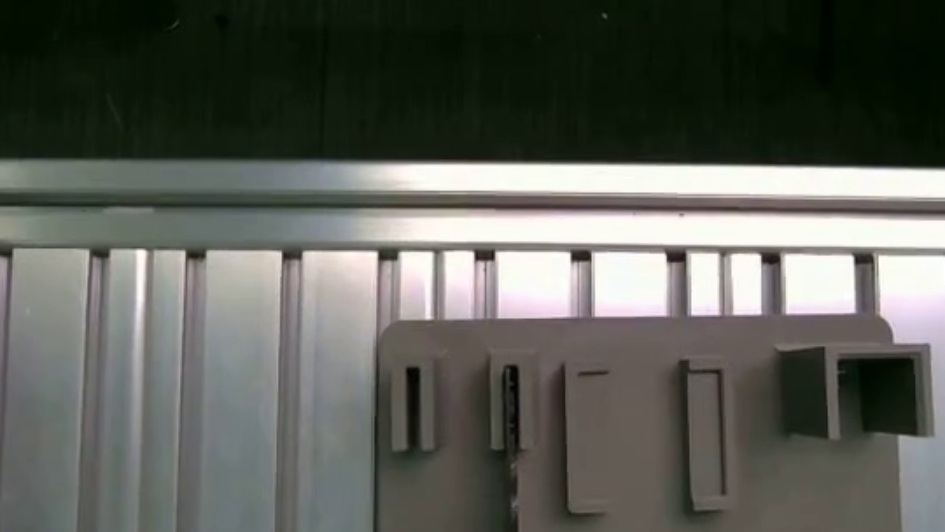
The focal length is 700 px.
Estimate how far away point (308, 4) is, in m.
1.099
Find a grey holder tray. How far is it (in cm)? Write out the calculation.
Location: (707, 471)
Opposite edges: (378, 526), (900, 526)
Apparent span = 900 - 378 = 522 px
True span: about 20.8 cm
Distance = focal length * true span / apparent span = 700 * 20.8 / 522 = 27.9 cm
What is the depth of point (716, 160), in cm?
110.8
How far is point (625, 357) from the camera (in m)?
0.277
